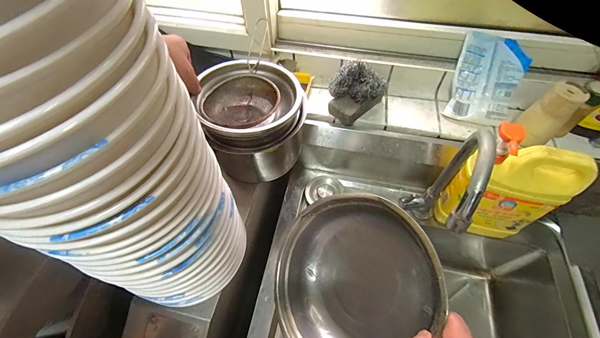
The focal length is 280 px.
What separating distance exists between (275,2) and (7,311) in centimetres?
58.4

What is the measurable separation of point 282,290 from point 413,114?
1.309 feet

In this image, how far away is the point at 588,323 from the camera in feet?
1.525

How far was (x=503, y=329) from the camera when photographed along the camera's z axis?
0.664 meters

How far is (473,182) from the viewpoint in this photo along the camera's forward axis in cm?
31.0

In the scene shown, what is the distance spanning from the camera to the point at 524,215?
18.26 inches

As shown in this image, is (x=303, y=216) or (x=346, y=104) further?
(x=346, y=104)

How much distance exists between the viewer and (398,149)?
534mm

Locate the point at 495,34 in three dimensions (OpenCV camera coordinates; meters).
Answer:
(0.360, -0.248, 0.515)

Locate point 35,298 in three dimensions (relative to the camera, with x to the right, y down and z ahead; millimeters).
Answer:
(-258, 127, 273)

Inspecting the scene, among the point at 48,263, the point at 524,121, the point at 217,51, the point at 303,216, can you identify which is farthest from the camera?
the point at 217,51

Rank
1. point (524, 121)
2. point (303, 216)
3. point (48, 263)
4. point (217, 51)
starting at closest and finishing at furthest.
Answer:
point (48, 263)
point (303, 216)
point (524, 121)
point (217, 51)

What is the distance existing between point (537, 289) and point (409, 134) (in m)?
0.477

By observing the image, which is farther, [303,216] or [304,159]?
[304,159]

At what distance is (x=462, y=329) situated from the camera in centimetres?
25.3

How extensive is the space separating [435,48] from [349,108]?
21.6 cm

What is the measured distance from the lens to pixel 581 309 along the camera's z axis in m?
0.481

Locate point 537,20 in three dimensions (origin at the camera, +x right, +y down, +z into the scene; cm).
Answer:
(42.9, -26.7, 50.5)

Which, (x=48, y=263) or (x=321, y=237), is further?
(x=321, y=237)

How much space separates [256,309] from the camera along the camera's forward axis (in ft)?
1.586

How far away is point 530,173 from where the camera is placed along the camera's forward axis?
1.340 ft

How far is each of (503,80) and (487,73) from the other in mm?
30

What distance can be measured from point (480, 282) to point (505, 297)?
0.073 m
